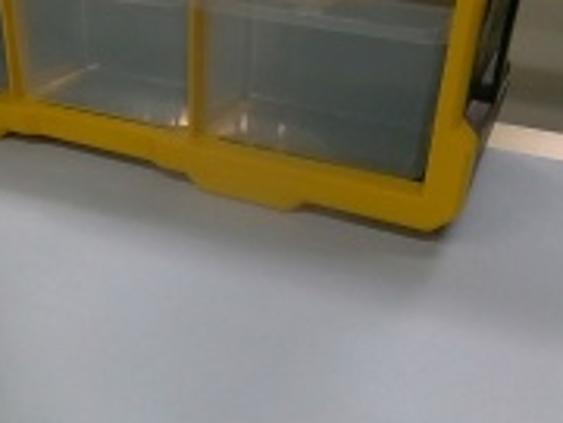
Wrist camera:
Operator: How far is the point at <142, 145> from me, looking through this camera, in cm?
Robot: around 36.0 cm
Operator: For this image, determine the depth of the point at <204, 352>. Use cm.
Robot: around 24.5 cm
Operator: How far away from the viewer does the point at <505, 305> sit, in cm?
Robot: around 28.4 cm
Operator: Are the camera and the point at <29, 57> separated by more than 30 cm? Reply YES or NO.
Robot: YES
